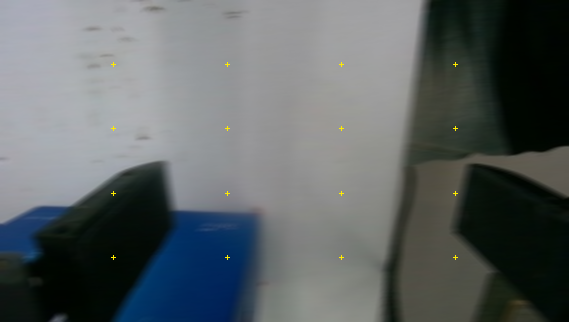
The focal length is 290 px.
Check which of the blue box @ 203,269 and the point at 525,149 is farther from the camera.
point at 525,149
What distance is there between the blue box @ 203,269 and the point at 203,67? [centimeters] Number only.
17.5
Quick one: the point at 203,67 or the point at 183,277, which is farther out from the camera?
point at 203,67
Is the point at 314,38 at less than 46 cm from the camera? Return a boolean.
True
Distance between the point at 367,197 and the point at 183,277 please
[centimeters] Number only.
18.8
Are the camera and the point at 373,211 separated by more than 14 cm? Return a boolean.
True
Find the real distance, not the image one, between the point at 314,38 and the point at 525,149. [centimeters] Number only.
35.0
